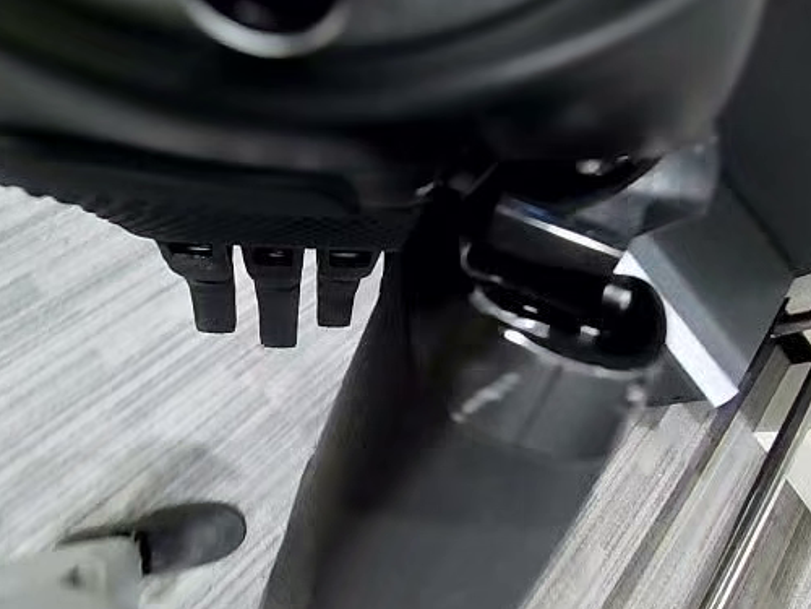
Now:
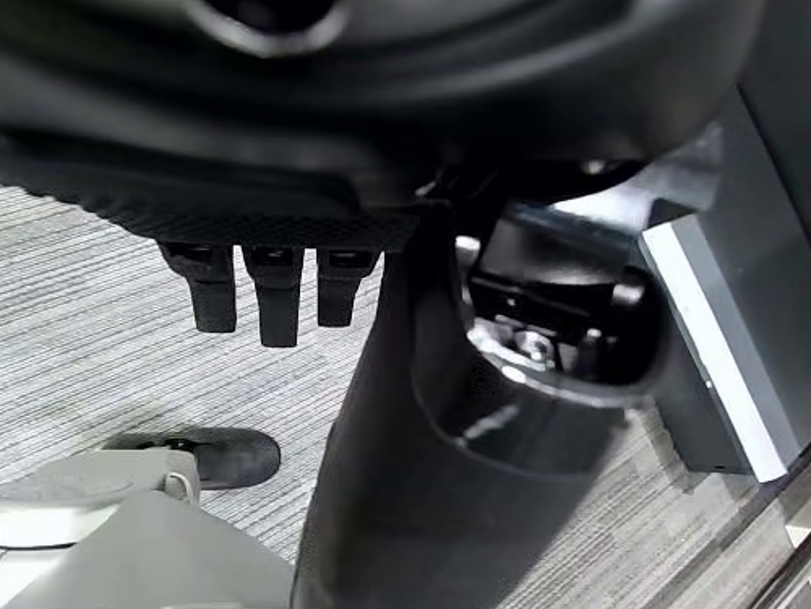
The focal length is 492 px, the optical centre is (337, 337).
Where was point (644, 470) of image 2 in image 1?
hidden
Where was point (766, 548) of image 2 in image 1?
[740, 460]
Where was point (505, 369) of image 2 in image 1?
moved
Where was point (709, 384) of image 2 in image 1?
hidden
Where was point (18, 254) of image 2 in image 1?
out of view
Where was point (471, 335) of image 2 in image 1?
moved
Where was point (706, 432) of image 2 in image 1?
hidden
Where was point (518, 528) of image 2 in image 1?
on the gripper
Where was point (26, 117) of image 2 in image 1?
on the gripper
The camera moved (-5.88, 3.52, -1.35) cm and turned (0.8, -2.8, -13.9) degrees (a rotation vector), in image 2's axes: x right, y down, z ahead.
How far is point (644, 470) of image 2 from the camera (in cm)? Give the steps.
In image 1: hidden, so can't triangulate
Depth by eye ≈ 77.1 cm
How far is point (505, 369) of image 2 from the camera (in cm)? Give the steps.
In image 1: it moved, so can't triangulate
Depth by eye ≈ 6.3 cm
